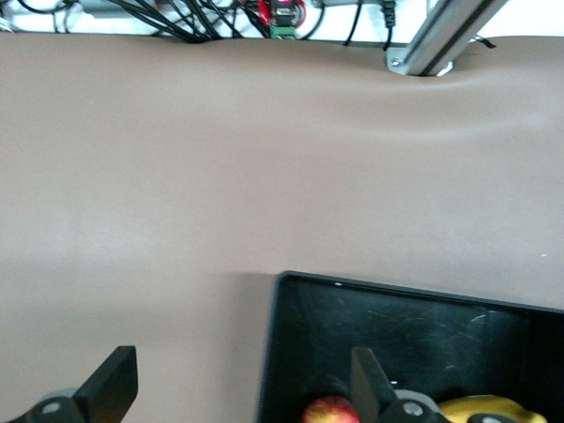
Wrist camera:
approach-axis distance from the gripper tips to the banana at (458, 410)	0.23 metres
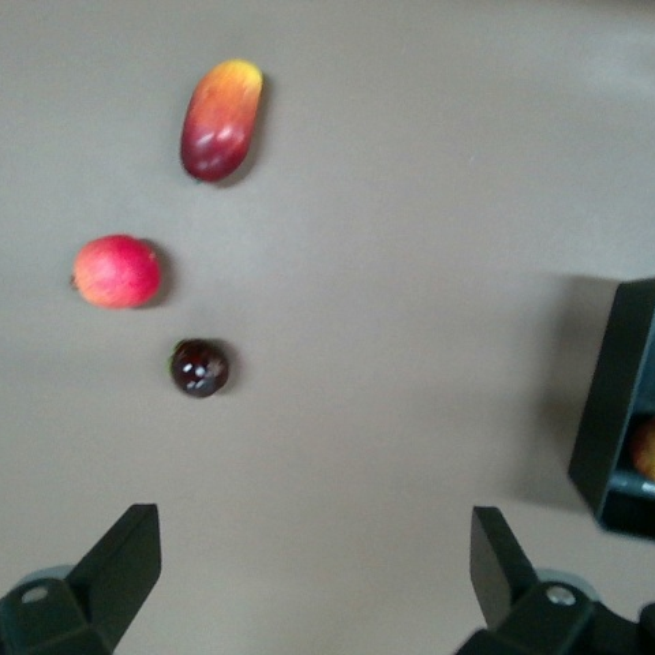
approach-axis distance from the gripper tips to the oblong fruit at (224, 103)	0.35 metres
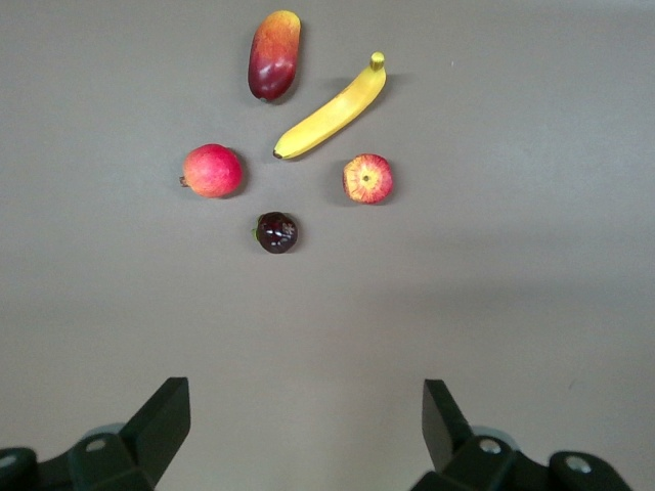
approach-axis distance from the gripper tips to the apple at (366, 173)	0.38 metres
